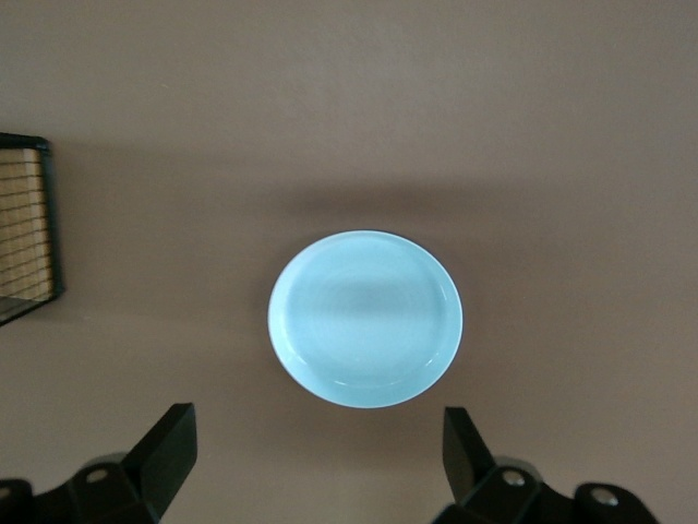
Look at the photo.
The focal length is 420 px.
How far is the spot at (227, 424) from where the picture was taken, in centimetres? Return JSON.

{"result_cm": 46.9}

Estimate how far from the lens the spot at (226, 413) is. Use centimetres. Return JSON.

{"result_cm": 46.5}

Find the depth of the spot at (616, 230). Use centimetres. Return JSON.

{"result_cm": 38.1}

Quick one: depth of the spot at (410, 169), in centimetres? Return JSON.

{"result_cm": 37.8}

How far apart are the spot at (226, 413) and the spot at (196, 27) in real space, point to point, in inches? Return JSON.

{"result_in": 15.0}

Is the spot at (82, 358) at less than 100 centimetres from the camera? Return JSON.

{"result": true}

